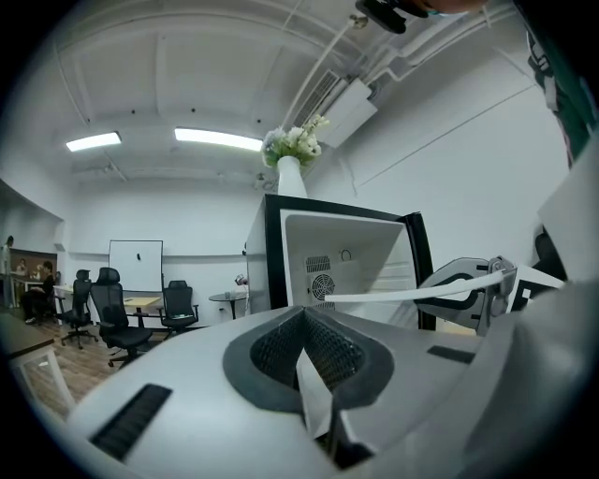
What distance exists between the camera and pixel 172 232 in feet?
7.061

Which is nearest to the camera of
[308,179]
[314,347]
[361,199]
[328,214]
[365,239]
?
[314,347]

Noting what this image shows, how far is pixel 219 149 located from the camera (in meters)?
2.162

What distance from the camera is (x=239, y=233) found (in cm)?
279.1

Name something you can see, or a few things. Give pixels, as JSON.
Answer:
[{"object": "whiteboard", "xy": [136, 267]}]

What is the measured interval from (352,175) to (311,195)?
113.5 centimetres

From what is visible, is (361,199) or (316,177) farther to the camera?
(316,177)

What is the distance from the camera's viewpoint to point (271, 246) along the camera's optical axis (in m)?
0.177

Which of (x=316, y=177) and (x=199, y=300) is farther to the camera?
(x=316, y=177)

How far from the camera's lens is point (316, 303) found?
15.64 inches

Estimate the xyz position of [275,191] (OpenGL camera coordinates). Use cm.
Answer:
(-62.8, 116.2, -342.7)

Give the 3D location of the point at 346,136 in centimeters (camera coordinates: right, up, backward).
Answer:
(69.0, 152.3, -180.1)

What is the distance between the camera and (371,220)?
283 mm

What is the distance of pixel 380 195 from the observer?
1681mm

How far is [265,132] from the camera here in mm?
2135

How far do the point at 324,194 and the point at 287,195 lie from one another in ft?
7.958

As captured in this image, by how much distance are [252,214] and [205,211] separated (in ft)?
3.227

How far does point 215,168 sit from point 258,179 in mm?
971
